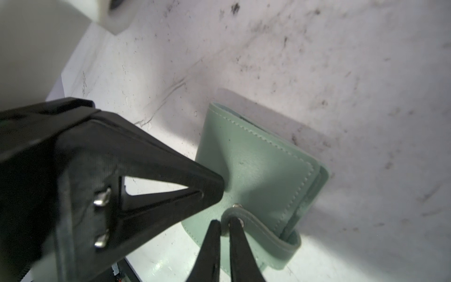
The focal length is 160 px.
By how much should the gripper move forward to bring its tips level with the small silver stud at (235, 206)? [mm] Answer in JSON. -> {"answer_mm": 12}
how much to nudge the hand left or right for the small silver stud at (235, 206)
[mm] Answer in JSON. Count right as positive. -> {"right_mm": 8}
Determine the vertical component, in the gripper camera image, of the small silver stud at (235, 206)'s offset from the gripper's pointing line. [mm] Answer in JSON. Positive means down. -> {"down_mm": -4}
